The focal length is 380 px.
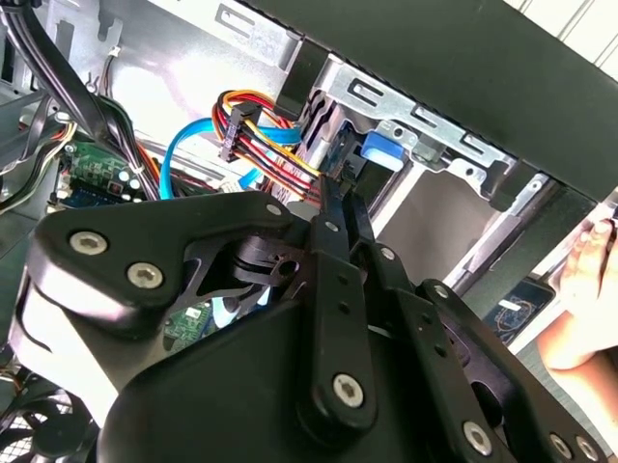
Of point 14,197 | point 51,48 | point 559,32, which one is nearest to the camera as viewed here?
point 51,48

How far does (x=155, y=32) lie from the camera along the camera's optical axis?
26.5 cm

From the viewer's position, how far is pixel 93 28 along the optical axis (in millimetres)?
210

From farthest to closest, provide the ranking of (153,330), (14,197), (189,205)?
(14,197)
(189,205)
(153,330)

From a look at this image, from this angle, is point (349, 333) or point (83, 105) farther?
point (83, 105)

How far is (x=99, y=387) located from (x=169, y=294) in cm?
1.9

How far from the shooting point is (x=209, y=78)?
282 millimetres

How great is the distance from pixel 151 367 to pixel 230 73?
261mm

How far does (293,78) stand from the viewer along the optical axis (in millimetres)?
125

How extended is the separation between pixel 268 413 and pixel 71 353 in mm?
38

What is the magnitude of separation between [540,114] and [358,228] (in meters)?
0.074

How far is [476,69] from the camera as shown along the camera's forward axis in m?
0.122

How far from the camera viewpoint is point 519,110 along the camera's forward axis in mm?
129

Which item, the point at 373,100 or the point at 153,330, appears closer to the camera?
the point at 153,330

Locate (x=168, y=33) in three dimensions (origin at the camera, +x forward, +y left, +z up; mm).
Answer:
(266, 98, 137)

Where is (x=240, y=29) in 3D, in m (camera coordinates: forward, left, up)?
(0.116, 0.020, 0.061)

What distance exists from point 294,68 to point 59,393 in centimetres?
37.3

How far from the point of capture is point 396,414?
0.240ft

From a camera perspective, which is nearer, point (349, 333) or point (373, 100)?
point (349, 333)

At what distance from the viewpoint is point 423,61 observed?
120mm

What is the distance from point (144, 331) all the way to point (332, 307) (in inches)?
1.47

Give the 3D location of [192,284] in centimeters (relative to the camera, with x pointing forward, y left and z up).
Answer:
(9.4, 2.8, -1.4)

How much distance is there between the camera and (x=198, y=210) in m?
0.095
